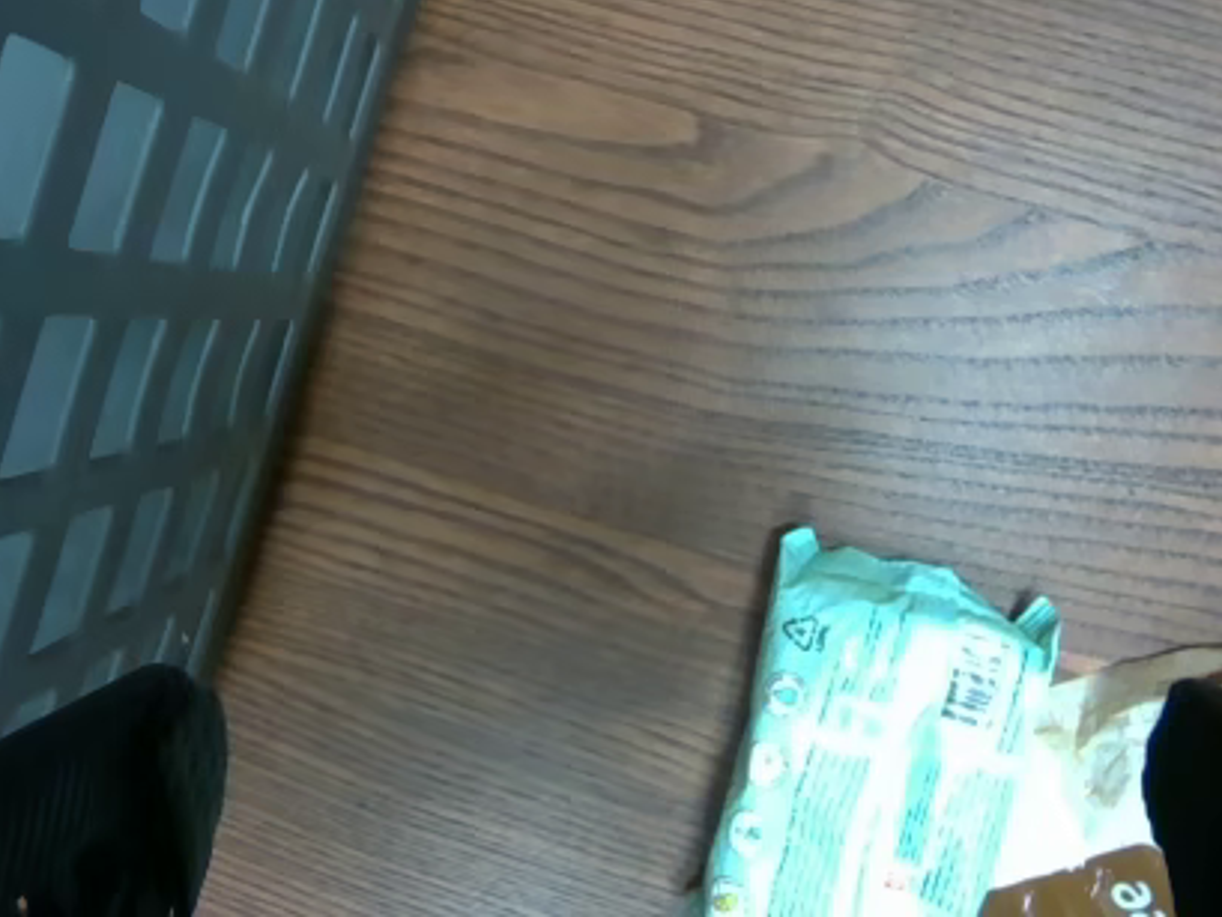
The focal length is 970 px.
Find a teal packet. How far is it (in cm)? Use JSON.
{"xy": [900, 679], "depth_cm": 25.7}
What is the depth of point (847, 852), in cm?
25.9
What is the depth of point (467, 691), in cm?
29.0
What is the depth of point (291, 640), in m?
0.293
